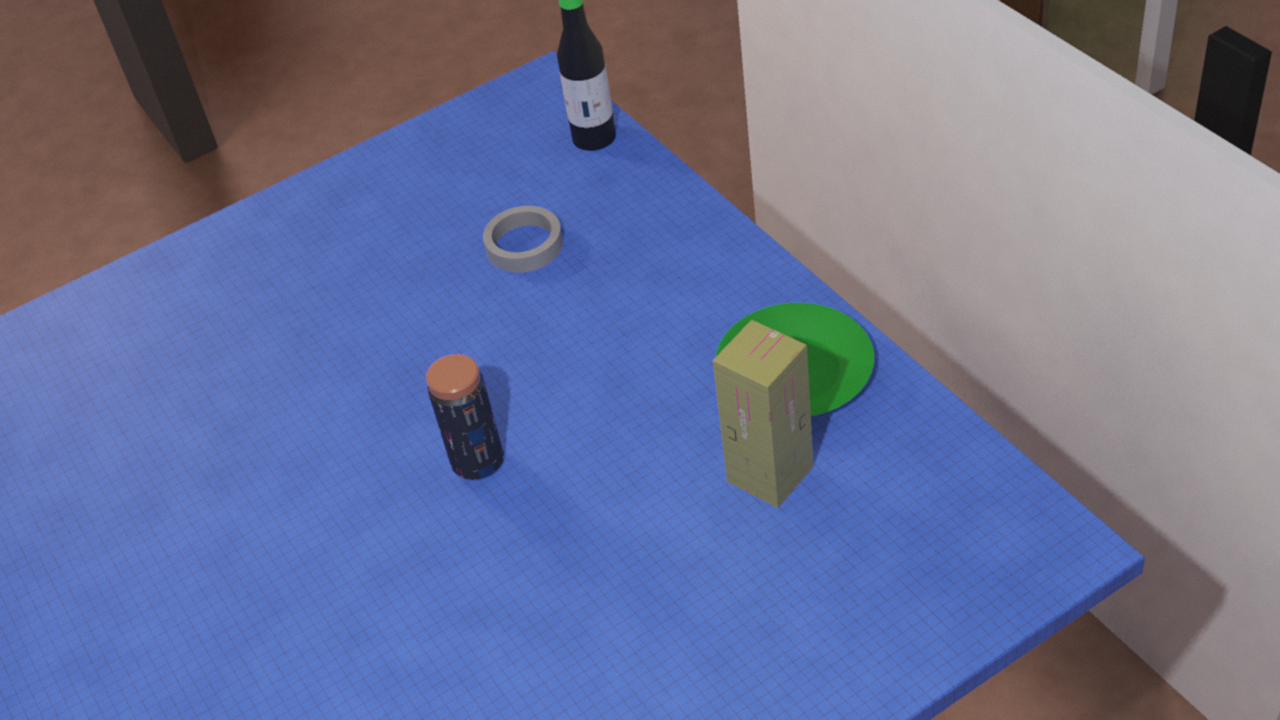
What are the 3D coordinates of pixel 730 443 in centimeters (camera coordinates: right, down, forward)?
(9.4, 8.7, 167.8)

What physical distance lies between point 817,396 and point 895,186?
0.642 meters

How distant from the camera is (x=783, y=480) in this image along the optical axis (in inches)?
66.29

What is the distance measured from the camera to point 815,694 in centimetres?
154.3

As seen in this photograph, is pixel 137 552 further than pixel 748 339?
Yes

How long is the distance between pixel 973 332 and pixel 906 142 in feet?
0.993

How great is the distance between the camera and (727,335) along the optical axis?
1.855 meters

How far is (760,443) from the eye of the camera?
1640mm

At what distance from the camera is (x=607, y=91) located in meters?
2.104

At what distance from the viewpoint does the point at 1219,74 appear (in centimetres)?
284.5

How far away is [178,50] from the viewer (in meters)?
3.322

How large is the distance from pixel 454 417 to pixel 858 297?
42.59 inches

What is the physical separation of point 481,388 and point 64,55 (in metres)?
2.565

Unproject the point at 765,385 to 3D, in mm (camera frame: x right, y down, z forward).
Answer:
(122, 25, 1566)

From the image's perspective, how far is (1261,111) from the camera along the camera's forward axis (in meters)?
3.204

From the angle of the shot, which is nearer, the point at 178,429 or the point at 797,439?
the point at 797,439

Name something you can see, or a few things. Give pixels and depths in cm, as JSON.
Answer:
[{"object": "box", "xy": [764, 412], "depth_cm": 159.8}, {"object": "jar", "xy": [464, 416], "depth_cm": 169.6}]

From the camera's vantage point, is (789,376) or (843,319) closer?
(789,376)
